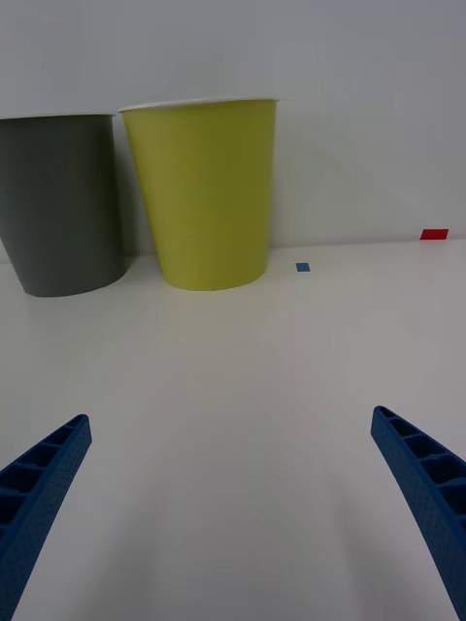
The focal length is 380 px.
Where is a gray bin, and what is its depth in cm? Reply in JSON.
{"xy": [60, 216], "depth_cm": 49.2}
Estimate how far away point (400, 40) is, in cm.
52.1
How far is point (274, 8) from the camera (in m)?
0.506
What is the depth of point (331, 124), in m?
0.576
